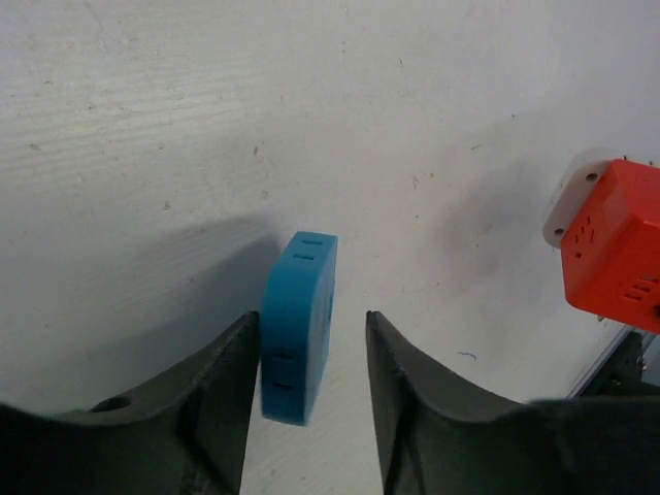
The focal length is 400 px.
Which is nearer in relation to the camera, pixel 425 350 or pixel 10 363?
pixel 10 363

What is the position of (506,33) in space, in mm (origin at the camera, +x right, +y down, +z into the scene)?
(117, -149, 273)

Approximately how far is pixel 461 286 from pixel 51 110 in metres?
0.24

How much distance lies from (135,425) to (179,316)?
10.8 cm

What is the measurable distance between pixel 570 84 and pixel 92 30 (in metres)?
0.35

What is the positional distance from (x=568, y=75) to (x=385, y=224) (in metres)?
0.24

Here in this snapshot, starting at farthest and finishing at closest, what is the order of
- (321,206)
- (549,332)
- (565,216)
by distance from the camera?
(549,332)
(565,216)
(321,206)

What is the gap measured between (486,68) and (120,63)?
0.727 ft

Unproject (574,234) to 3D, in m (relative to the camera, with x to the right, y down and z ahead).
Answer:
(0.133, -0.009, 0.223)

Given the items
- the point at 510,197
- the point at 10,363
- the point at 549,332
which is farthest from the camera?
the point at 549,332

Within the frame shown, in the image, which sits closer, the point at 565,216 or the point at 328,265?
the point at 328,265

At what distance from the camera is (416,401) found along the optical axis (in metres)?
0.07

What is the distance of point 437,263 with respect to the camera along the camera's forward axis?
254 millimetres

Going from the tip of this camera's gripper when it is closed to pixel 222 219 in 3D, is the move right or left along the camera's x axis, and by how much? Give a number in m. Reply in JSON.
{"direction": "left", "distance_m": 0.039}

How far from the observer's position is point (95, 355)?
14.4cm

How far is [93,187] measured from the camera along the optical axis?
13.8cm

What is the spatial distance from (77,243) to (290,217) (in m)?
0.09

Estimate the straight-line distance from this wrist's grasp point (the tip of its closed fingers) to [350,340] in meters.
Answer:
0.07

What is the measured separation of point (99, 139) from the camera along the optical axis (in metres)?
0.14

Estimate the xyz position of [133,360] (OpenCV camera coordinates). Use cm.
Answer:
(-7.7, 4.2, 15.2)

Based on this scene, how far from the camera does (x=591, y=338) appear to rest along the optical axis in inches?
16.58

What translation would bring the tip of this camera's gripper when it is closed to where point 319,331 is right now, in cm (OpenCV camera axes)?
(0.2, 0.6, 0.3)

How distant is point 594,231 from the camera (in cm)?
19.9

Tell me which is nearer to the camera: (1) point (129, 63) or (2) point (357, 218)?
(1) point (129, 63)

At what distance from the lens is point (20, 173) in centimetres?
12.5

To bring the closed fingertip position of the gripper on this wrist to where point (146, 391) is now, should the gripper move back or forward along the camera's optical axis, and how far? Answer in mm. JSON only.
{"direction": "back", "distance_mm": 67}

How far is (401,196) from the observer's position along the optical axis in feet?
0.75
